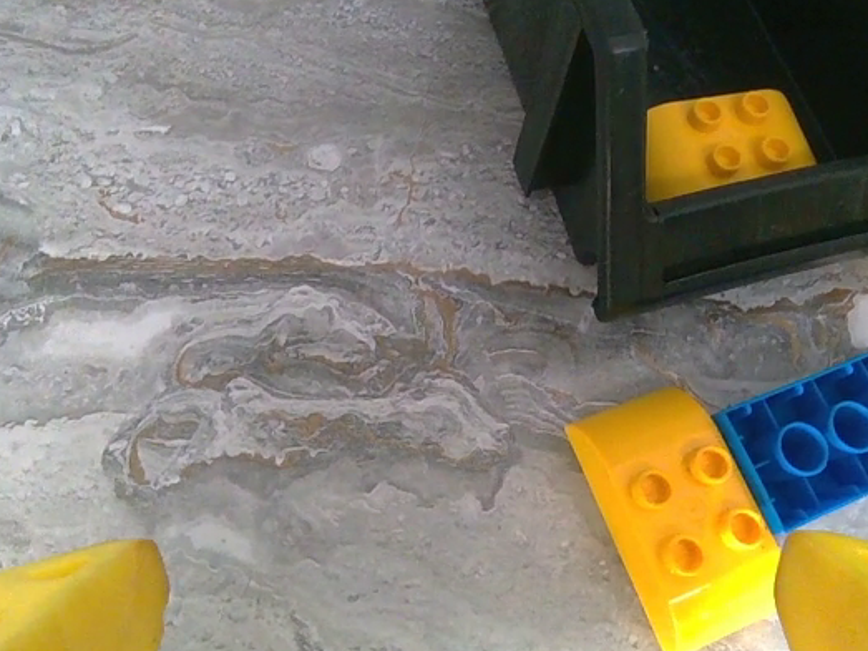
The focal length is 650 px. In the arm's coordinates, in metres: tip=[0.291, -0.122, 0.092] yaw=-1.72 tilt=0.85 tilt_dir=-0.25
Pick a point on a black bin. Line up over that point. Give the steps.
Black bin: pixel (618, 20)
Spot straight below the gripper: (434, 586)
Error right in the picture ≈ 0.031 m
Error up in the picture ≈ 0.105 m
Picture right, in the arm's axes = (cos(yaw), sin(yaw)) = (cos(-1.72), sin(-1.72)) = (-0.149, -0.989)
Picture up, in the arm's axes = (-sin(yaw), cos(yaw)) = (0.989, -0.149)
Move = error right · picture right + error up · picture up = 0.031 · (-0.149, -0.989) + 0.105 · (0.989, -0.149) = (0.099, -0.046) m
Target = tip + move = (0.291, -0.122) + (0.099, -0.046) = (0.390, -0.168) m
Distance to move = √(0.099² + (-0.046)²) = 0.109 m
Lined up before moving (within 0.02 m)? 0.109 ≥ 0.02, so no
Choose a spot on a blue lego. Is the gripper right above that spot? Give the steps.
Blue lego: pixel (860, 425)
Spot straight below the gripper: (434, 586)
Error right in the picture ≈ 0.108 m
Error up in the picture ≈ 0.039 m
Picture right, in the arm's axes = (cos(yaw), sin(yaw)) = (cos(-1.72), sin(-1.72)) = (-0.149, -0.989)
Picture up, in the arm's axes = (-sin(yaw), cos(yaw)) = (0.989, -0.149)
Move = error right · picture right + error up · picture up = 0.108 · (-0.149, -0.989) + 0.039 · (0.989, -0.149) = (0.022, -0.113) m
Target = tip + move = (0.291, -0.122) + (0.022, -0.113) = (0.313, -0.235) m
Distance to move = √(0.022² + (-0.113)²) = 0.115 m
Lined up (within 0.02 m)? 0.115 ≥ 0.02, so no
